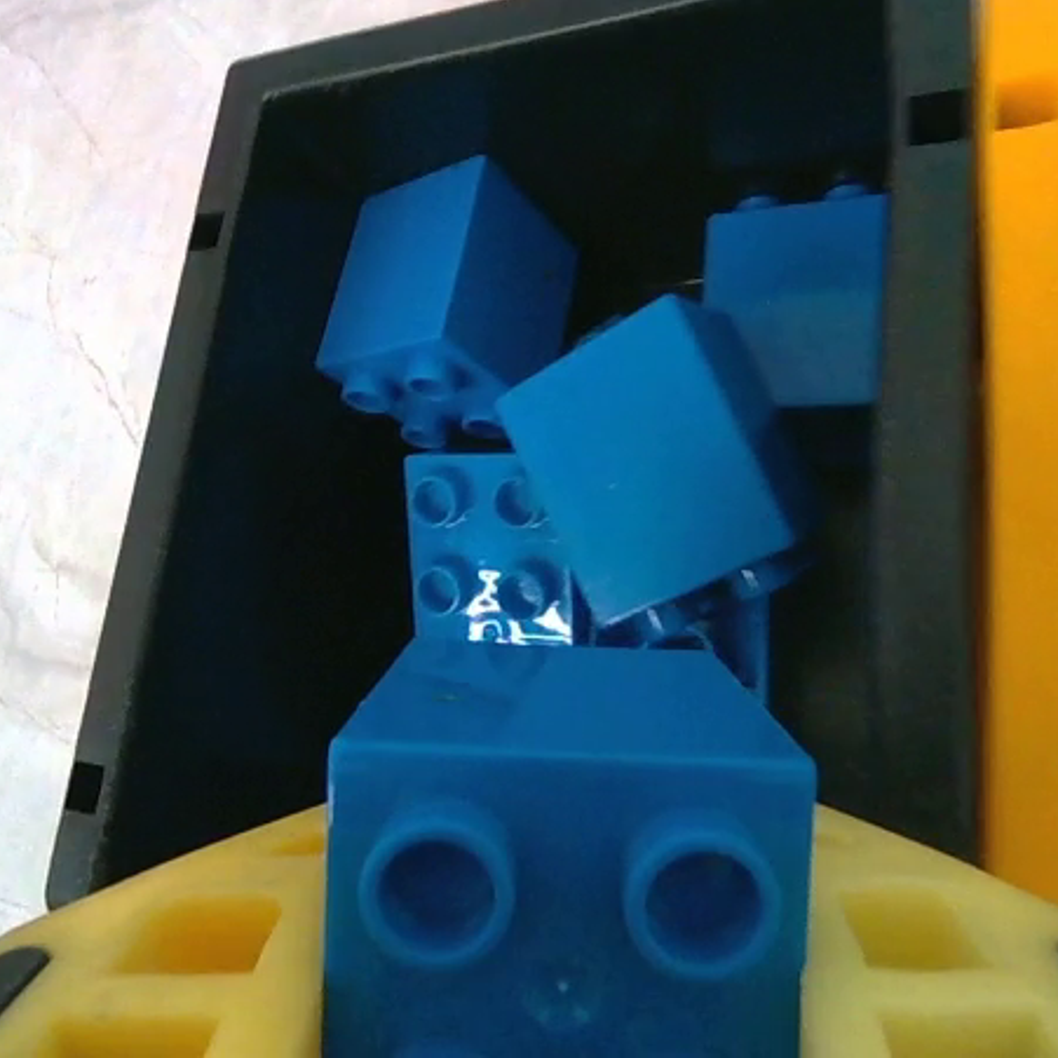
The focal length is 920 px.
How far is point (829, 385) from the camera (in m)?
0.148
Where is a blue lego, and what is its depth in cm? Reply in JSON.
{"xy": [453, 296], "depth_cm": 15.5}
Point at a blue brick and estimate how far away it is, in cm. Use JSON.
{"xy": [568, 864], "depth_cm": 5.8}
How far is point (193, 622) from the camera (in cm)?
14.3
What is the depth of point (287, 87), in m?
0.156
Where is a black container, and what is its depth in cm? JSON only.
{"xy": [782, 62], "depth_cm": 13.5}
